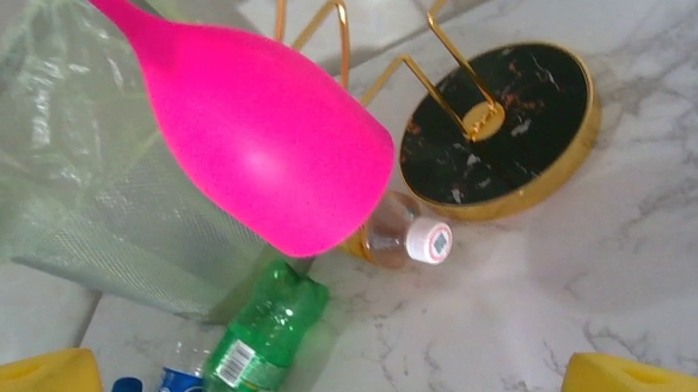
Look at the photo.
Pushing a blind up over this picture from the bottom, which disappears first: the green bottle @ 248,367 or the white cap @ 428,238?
The green bottle
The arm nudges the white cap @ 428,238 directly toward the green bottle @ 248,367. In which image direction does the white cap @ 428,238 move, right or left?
Left
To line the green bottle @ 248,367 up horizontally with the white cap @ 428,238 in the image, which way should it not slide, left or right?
Left
